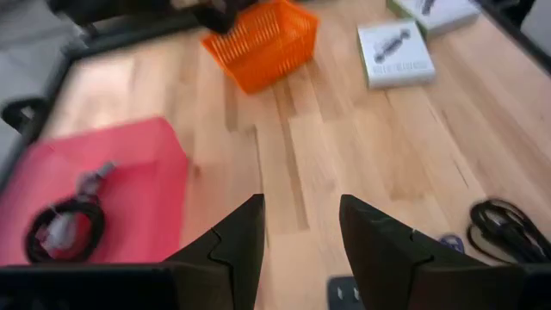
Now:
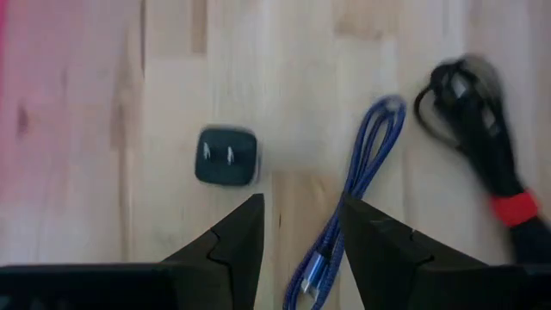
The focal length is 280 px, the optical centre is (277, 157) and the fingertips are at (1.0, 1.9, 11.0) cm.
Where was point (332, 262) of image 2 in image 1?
out of view
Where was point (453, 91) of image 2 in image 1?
[492, 221]
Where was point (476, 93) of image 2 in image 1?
[511, 219]
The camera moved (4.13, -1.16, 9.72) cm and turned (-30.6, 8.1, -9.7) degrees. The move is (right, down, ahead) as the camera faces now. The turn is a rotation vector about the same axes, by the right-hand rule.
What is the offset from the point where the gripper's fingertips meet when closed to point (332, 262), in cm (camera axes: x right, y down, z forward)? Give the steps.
Match in image 1: out of view, so can't triangulate
Depth by eye ≈ 17.6 cm
Right of the camera = (x − centre x) × depth ÷ focal length = (332 − 277) × 17.6 ÷ 280 = 3.5 cm
Down from the camera = (y − centre y) × depth ÷ focal length = (262 − 157) × 17.6 ÷ 280 = 6.6 cm
Offset = (right, down, depth) − fingertips = (3.5, 6.6, 17.6) − (1.0, 1.9, 11.0) = (2.5, 4.7, 6.6) cm
Would closing now pinch that exact spot? no
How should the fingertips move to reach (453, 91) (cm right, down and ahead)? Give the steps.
Match in image 1: (492, 221)
Lens distortion: small
Corrected for the turn = (492, 221) rotated by (30.6, -8.1, 9.7) degrees = (433, 99)
Parallax in x = 433 − 453 = -20 px
Pixels from centre = 433 − 277 = 156 px
Depth = (focal length × move right − pixels from centre × move ahead) ÷ parallax = (280 × 4.13 − 156 × 9.72) ÷ (-20) = (1156.4 − 1516.32) ÷ (-20) = -359.92 ÷ (-20) = 18.0 cm
Right of the camera = (x − centre x) × depth ÷ focal length = (453 − 277) × 18.0 ÷ 280 = 11.3 cm
Down from the camera = (y − centre y) × depth ÷ focal length = (91 − 157) × 18.0 ÷ 280 = -4.2 cm
Offset = (right, down, depth) − fingertips = (11.3, -4.2, 18.0) − (1.0, 1.9, 11.0) = (10.3, -6.1, 7.0) cm
Would closing now pinch that exact spot? no
